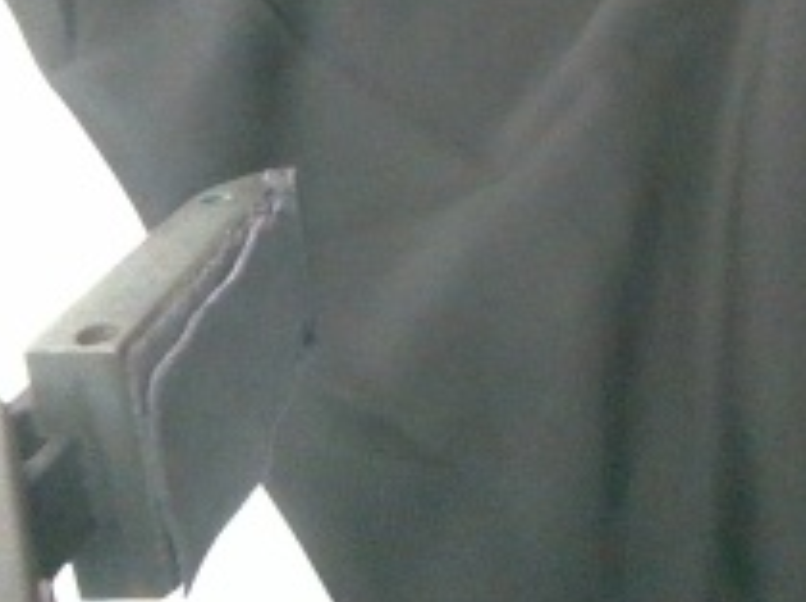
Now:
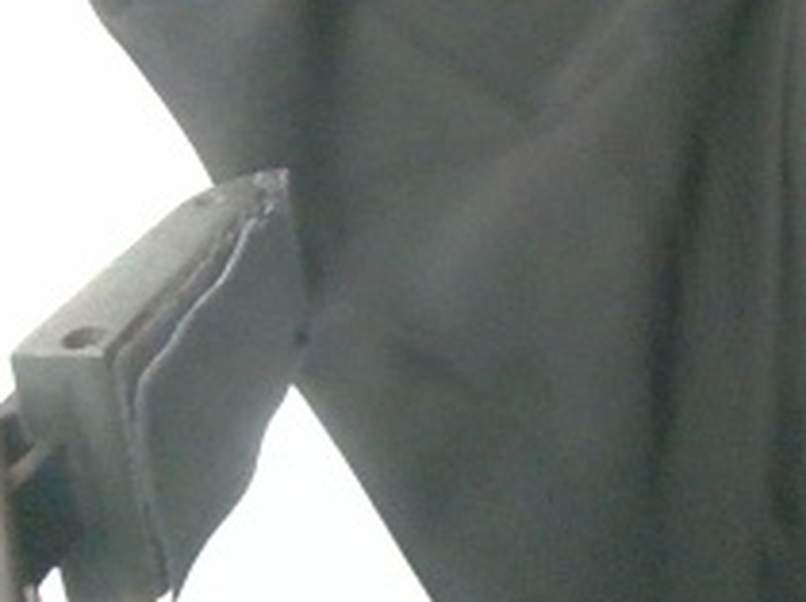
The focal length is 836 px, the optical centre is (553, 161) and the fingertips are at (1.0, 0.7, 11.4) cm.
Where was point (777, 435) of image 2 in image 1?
[731, 484]
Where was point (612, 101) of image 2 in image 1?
[565, 144]
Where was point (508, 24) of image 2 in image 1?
[460, 69]
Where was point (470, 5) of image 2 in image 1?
[421, 51]
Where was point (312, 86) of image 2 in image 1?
[258, 141]
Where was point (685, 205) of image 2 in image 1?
[638, 249]
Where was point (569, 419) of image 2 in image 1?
[522, 480]
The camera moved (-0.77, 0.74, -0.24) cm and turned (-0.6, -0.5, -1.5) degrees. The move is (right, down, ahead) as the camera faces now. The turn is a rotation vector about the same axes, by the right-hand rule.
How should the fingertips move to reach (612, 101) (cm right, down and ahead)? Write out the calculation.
Match in image 1: (565, 144)
Lens distortion: small
Corrected for the turn = (565, 144) rotated by (0.6, 0.5, 1.5) degrees = (573, 136)
Shift in x = 573 - 612 = -39 px
Pixels from centre = 573 - 553 = 20 px
Depth = (focal length * move right - pixels from centre * move ahead) / shift = (836 * (-0.77) - 20 * (-0.24)) / (-39) = (-643.72 - (-4.8)) / (-39) = -638.92 / (-39) = 16.4 cm
Right of the camera = (x - centre x) * depth / focal length = (612 - 553) * 16.4 / 836 = 1.2 cm
Down from the camera = (y - centre y) * depth / focal length = (101 - 161) * 16.4 / 836 = -1.2 cm
From the fingertips = (right, down, depth) - fingertips = (1.2, -1.2, 16.4) - (1.0, 0.7, 11.4) = (0.2, -1.9, 5.0) cm
Between the fingers? no
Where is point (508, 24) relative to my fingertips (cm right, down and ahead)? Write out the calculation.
Match in image 1: (460, 69)
Lens distortion: small
Corrected for the turn = (460, 69) rotated by (0.6, 0.5, 1.5) degrees = (470, 58)
Shift in x = 470 - 508 = -38 px
Pixels from centre = 470 - 553 = -83 px
Depth = (focal length * move right - pixels from centre * move ahead) / shift = (836 * (-0.77) - (-83) * (-0.24)) / (-38) = (-643.72 - 19.92) / (-38) = -663.64 / (-38) = 17.5 cm
Right of the camera = (x - centre x) * depth / focal length = (508 - 553) * 17.5 / 836 = -0.9 cm
Down from the camera = (y - centre y) * depth / focal length = (24 - 161) * 17.5 / 836 = -2.9 cm
From the fingertips = (right, down, depth) - fingertips = (-0.9, -2.9, 17.5) - (1.0, 0.7, 11.4) = (-1.9, -3.6, 6.1) cm
Between the fingers? no
